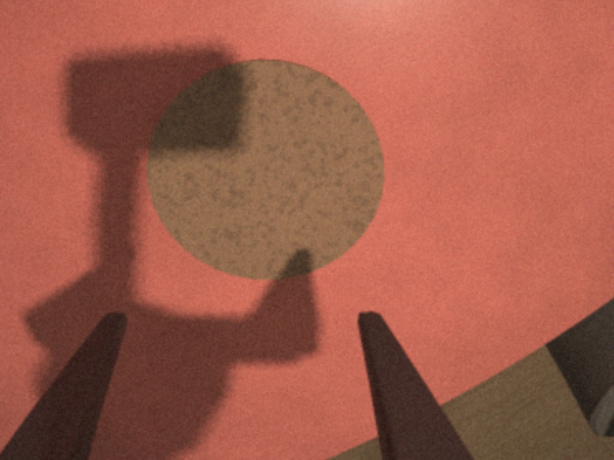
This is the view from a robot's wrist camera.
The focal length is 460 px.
Operator: Roughly how far is the coaster near (265, 169) from the spot at (379, 310) in the actual scene? Use inches.
Robot: Roughly 3.5 inches
Operator: Roughly how far is the spot at (522, 113) from the spot at (166, 432) in the actual scene? Use inches.
Robot: Roughly 10.2 inches
Operator: Roughly how far is the spot at (414, 323) from the spot at (302, 121) in the actual scene? Use inches.
Robot: Roughly 4.5 inches
